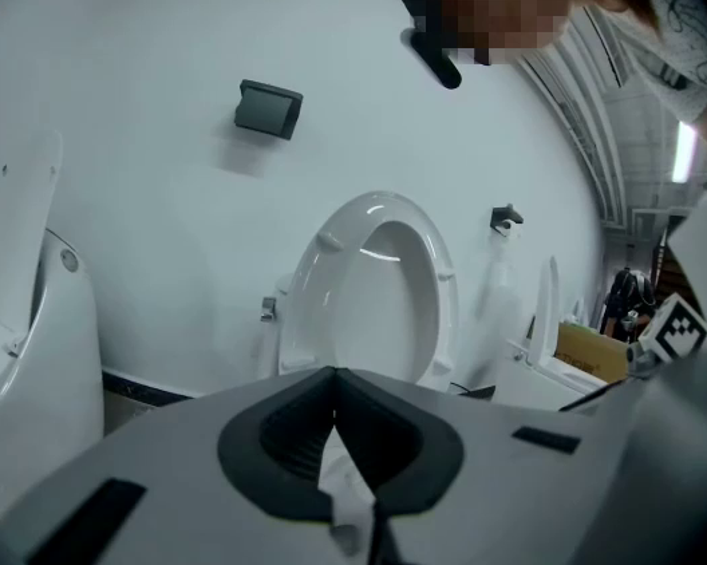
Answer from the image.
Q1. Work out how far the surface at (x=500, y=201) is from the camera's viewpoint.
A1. The depth is 89.9 cm.

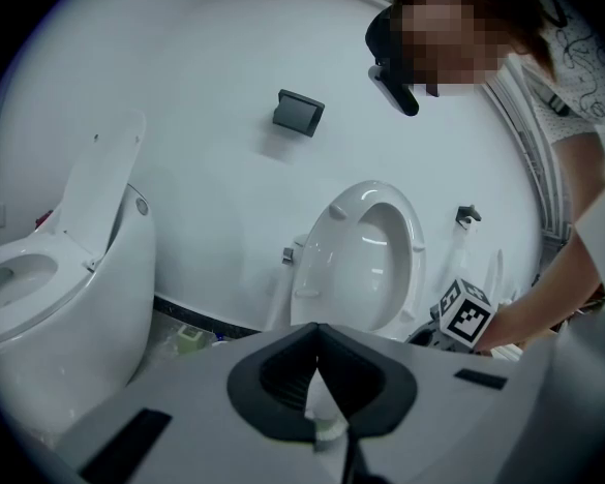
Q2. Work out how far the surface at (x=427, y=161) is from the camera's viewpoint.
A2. The depth is 62.9 cm.

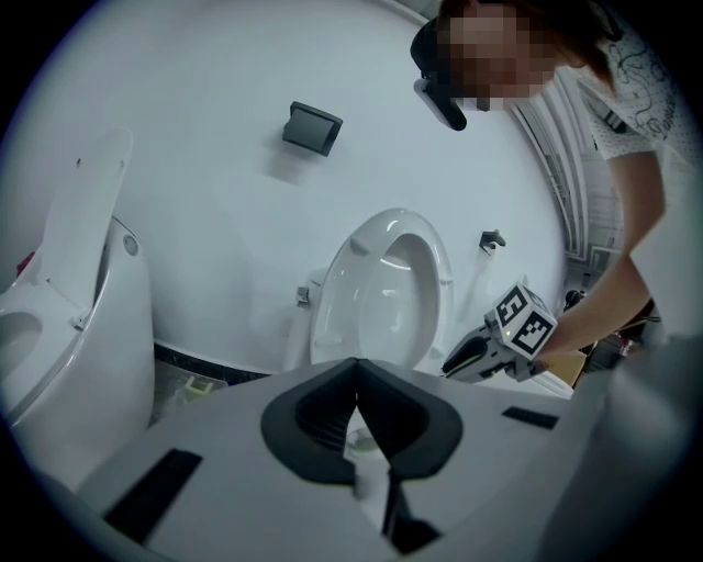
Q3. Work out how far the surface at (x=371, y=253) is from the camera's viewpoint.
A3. The depth is 31.8 cm.

